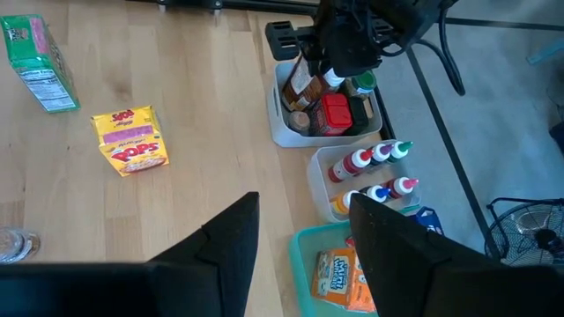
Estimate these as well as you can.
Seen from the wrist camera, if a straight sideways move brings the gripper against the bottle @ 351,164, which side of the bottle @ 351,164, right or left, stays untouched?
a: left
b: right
b
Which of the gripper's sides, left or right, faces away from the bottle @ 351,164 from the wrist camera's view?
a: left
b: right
a
